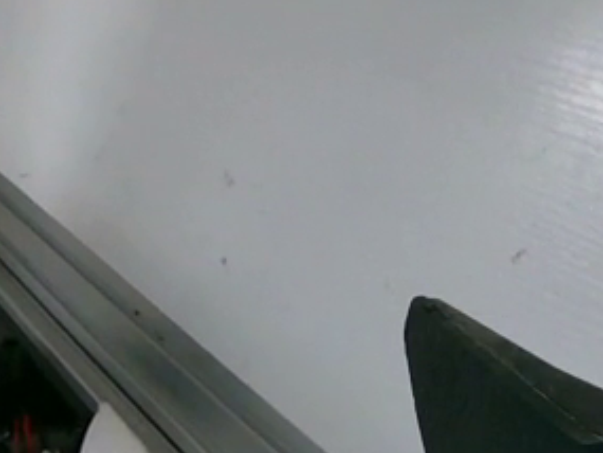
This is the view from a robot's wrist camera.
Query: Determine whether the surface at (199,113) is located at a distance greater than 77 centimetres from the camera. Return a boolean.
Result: false
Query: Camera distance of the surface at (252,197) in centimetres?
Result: 39.7 centimetres
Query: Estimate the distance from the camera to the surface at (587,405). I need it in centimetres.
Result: 9.9 centimetres
